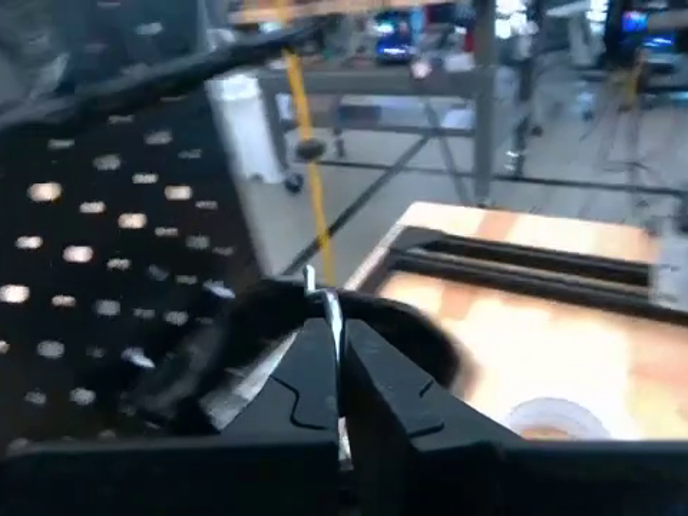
[request] The surface at [420, 198] to the surface at [13, 343], how far in mm?
[reply] 2465 mm
[request] Where along the depth axis is the surface at [313, 248], counting from the camera in mm?
[reply] 2264 mm
[request] Guess how far the surface at [13, 343] is from the lens. (in mm)
[reply] 150 mm
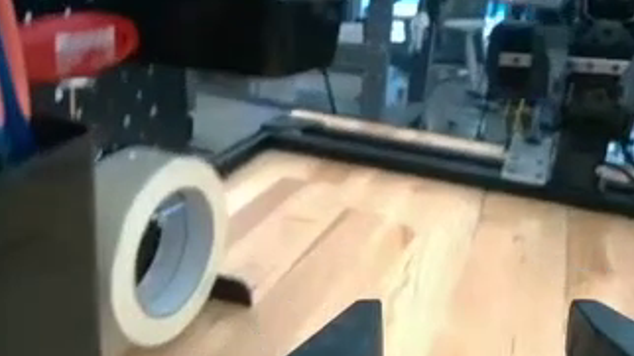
[request] The surface at [420, 115] to the surface at [499, 89], how far in mm?
[reply] 2268 mm
[request] Where along the depth axis is the surface at [75, 2], counting from the camera in mm?
[reply] 348 mm
[request] Guess how far the surface at [499, 89] is from the lens. (in mm)
[reply] 540 mm
